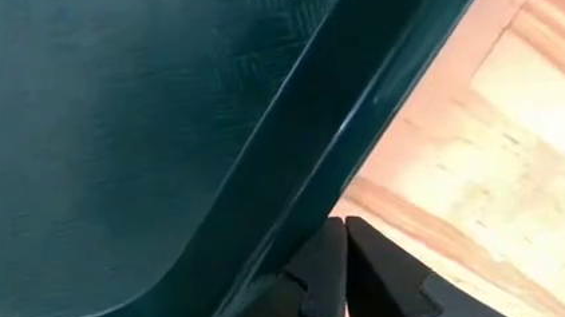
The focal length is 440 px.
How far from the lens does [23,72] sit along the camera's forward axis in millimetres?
104

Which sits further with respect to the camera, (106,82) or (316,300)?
(106,82)

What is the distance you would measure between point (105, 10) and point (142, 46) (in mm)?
11

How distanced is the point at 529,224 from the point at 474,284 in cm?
2.5

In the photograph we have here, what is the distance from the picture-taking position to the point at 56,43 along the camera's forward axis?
0.338 ft

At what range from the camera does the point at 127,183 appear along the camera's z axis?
0.111m

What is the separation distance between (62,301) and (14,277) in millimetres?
13

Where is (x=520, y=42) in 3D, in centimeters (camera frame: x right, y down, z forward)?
(6.5, -3.2, 11.4)

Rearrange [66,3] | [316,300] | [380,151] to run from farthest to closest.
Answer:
1. [380,151]
2. [66,3]
3. [316,300]

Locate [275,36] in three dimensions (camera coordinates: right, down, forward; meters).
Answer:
(-0.002, -0.029, 0.104)

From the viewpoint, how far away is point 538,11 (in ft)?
0.369

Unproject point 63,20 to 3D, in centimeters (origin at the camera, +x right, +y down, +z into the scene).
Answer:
(-5.0, -3.2, 10.2)

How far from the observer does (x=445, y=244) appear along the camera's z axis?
0.427ft

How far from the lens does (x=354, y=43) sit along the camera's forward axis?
102 millimetres

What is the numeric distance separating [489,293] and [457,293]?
84mm

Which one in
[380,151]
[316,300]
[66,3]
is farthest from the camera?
[380,151]

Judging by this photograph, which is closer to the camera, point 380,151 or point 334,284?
point 334,284

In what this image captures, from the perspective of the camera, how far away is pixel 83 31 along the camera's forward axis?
0.103 m

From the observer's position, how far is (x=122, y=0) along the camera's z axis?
3.99 inches

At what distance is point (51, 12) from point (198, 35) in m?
0.033

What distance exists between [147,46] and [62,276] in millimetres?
64

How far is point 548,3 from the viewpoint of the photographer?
0.367 ft

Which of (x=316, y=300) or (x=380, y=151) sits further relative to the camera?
(x=380, y=151)
